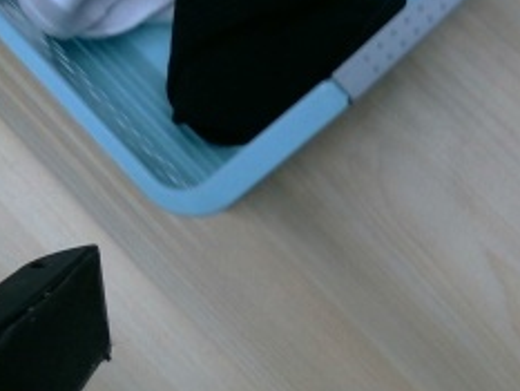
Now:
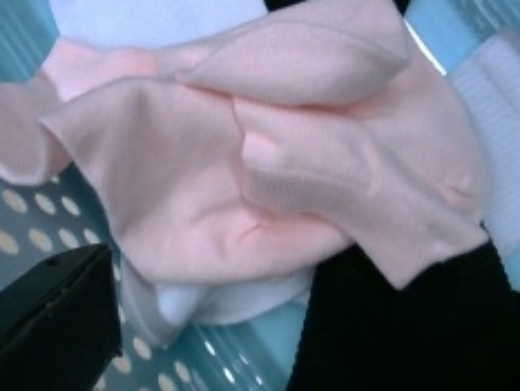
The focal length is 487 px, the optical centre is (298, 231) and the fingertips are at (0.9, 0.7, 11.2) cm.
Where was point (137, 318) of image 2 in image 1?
[28, 6]
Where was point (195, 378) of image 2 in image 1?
[95, 88]
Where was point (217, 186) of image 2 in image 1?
out of view
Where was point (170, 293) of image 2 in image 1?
out of view
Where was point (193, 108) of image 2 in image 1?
out of view
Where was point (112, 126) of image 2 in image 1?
out of view
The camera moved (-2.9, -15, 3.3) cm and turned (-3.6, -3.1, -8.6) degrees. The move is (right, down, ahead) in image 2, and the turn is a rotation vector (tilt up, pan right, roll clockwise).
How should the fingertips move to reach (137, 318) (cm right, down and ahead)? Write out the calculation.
Same point in image 1: (28, 6)
Lens distortion: small
Corrected for the turn = (28, 6) rotated by (3.6, 3.1, 8.6) degrees = (92, -62)
Disparity in y = -62 − 318 = -380 px
Pixels from centre = -62 − 231 = -293 px
Depth = (focal length × move down − pixels from centre × move ahead) ÷ disparity = (487 × (-15) − (-293) × 3.3) ÷ (-380) = (-7305 − (-966.9)) ÷ (-380) = -6338.1 ÷ (-380) = 16.7 cm
Right of the camera = (x − centre x) × depth ÷ focal length = (137 − 298) × 16.7 ÷ 487 = -5.5 cm
Down from the camera = (y − centre y) × depth ÷ focal length = (318 − 231) × 16.7 ÷ 487 = 3.0 cm
Offset = (right, down, depth) − fingertips = (-5.5, 3.0, 16.7) − (0.9, 0.7, 11.2) = (-6.4, 2.3, 5.5) cm
Between the fingers? no
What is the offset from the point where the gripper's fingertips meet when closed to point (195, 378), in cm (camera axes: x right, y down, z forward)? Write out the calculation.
Same point in image 1: (95, 88)
Lens distortion: small
Corrected for the turn = (95, 88) rotated by (3.6, 3.1, 8.6) degrees = (147, 30)
Disparity in y = 30 − 378 = -348 px
Pixels from centre = 30 − 231 = -201 px
Depth = (focal length × move down − pixels from centre × move ahead) ÷ disparity = (487 × (-15) − (-201) × 3.3) ÷ (-348) = (-7305 − (-663.3)) ÷ (-348) = -6641.7 ÷ (-348) = 19.1 cm
Right of the camera = (x − centre x) × depth ÷ focal length = (195 − 298) × 19.1 ÷ 487 = -4.0 cm
Down from the camera = (y − centre y) × depth ÷ focal length = (378 − 231) × 19.1 ÷ 487 = 5.8 cm
Offset = (right, down, depth) − fingertips = (-4.0, 5.8, 19.1) − (0.9, 0.7, 11.2) = (-4.9, 5.1, 7.9) cm
Between the fingers? no
